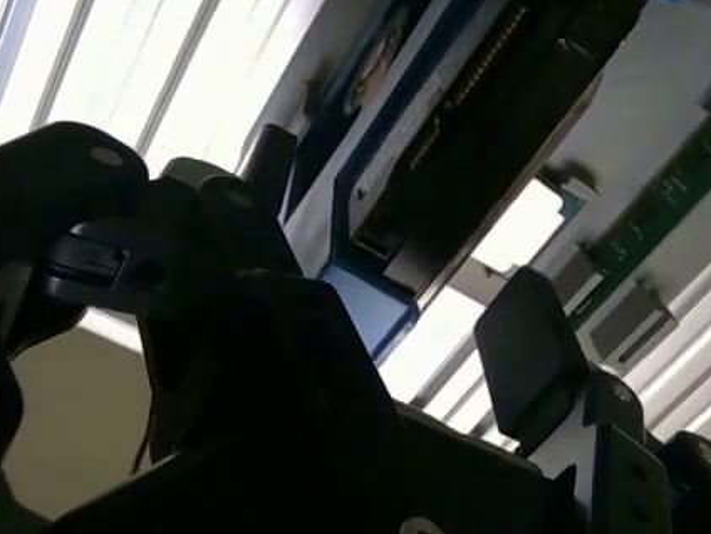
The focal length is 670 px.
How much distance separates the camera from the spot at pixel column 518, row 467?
Somewhere near 8.9 centimeters.

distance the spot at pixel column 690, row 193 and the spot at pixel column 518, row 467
About 20.5 centimeters apart.

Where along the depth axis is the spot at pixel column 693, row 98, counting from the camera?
Roughly 25.6 centimeters.

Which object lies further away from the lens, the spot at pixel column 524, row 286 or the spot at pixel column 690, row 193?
The spot at pixel column 690, row 193 sits farther back.

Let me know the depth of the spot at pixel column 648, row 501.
8.7 centimeters, roughly.

